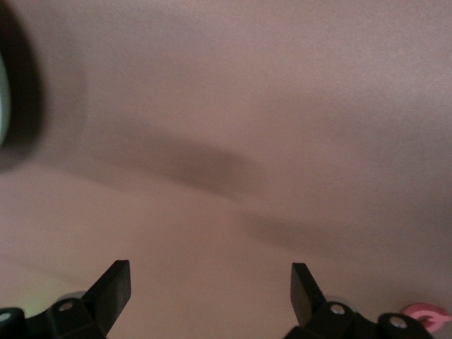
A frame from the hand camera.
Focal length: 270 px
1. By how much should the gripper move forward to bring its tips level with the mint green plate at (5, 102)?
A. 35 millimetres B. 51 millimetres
B
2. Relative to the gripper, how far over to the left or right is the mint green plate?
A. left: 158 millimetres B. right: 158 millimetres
A
